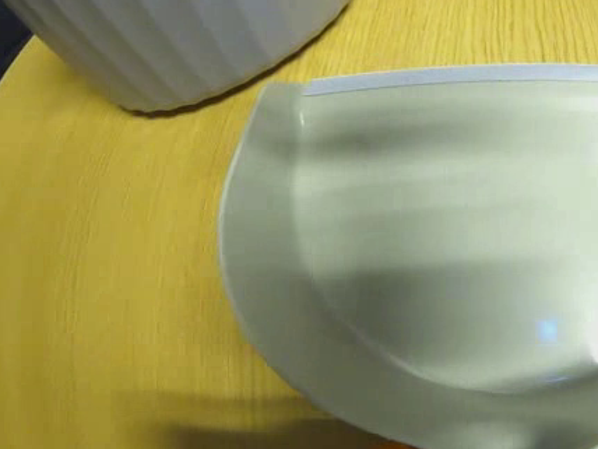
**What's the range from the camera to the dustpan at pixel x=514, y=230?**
around 5.4 inches

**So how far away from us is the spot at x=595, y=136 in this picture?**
around 5.2 inches

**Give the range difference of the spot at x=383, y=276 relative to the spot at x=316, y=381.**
around 1.1 inches

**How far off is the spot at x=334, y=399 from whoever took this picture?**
around 4.7 inches

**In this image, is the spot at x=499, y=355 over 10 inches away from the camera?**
no

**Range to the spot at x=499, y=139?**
around 5.8 inches

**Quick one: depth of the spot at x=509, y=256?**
around 5.4 inches

